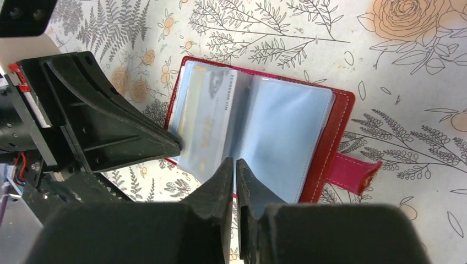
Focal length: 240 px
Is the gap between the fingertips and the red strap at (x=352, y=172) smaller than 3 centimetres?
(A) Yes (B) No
B
